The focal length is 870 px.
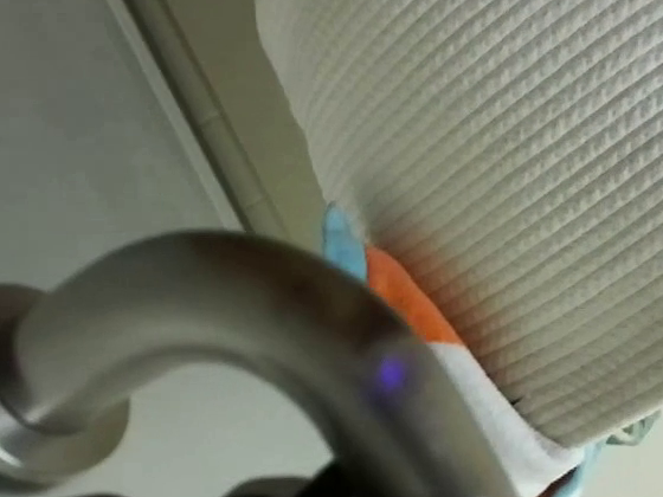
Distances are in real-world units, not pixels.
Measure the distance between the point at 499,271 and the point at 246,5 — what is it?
27.91 inches

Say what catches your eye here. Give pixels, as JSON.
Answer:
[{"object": "handle", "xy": [423, 428]}]

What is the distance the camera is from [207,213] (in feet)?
3.37

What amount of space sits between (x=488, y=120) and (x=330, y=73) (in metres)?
0.11

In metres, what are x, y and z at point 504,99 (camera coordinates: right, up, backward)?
(0.085, 0.073, -0.423)

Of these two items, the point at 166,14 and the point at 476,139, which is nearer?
the point at 476,139

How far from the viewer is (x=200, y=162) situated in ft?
3.50

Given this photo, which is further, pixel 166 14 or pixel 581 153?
pixel 166 14

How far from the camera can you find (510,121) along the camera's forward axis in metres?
0.42

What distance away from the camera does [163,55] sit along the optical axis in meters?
1.09

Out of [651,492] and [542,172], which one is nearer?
[542,172]

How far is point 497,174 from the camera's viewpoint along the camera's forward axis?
16.98 inches

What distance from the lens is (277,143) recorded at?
104.3cm

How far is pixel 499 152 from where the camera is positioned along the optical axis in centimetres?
42.8

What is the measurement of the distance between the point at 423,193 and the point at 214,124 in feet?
2.09

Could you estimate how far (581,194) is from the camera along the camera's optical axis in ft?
1.34

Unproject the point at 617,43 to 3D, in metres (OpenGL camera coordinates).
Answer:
(0.134, 0.097, -0.399)
